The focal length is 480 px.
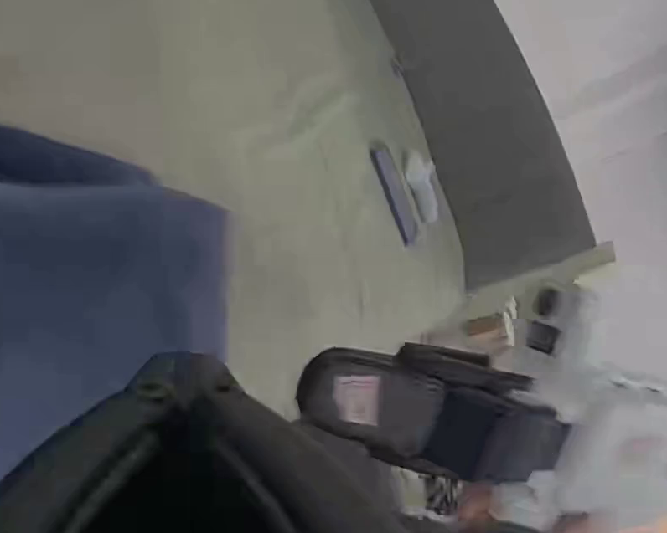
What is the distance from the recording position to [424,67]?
3.249 feet

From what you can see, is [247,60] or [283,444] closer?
[283,444]

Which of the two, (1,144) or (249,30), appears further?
(249,30)

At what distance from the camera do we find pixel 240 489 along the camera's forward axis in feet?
0.253

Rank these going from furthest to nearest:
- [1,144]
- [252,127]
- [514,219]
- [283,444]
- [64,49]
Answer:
[514,219]
[252,127]
[64,49]
[1,144]
[283,444]

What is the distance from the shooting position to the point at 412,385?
20.0 cm

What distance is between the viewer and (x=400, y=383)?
0.657 feet

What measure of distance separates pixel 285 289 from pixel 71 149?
8.58 inches

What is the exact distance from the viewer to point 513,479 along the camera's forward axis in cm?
19.2

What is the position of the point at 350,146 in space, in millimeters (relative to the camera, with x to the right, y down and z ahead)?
(26, -161, 636)

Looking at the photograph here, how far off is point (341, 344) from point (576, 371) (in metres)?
0.275

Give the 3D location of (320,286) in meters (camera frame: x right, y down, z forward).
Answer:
(-0.012, 0.019, 0.448)

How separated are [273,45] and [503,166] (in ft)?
2.063

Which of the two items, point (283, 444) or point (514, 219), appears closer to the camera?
point (283, 444)

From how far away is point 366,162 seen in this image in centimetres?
68.2

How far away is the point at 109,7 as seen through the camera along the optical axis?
25.4 cm

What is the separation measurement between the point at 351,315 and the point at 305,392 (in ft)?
0.984

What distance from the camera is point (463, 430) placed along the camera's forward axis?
19.2 cm

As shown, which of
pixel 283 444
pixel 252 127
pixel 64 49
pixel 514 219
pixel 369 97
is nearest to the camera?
pixel 283 444

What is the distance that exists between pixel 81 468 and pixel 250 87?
402 mm

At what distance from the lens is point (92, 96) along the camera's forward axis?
230mm

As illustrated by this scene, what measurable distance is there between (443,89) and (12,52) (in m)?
0.939

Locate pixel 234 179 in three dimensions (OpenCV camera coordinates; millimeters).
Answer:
(-75, -66, 352)
